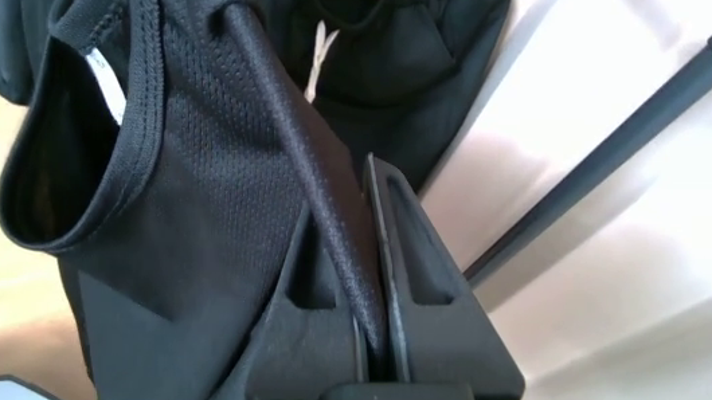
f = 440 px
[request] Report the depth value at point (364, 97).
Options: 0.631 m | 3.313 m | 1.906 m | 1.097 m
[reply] 0.631 m
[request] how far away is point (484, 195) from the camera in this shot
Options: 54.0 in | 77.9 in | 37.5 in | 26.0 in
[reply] 26.0 in
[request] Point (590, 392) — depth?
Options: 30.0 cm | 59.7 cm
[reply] 59.7 cm
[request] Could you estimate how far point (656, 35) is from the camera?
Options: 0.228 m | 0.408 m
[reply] 0.408 m
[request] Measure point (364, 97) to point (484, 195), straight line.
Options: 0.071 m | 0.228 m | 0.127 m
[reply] 0.228 m
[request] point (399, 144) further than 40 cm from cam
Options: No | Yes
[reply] Yes
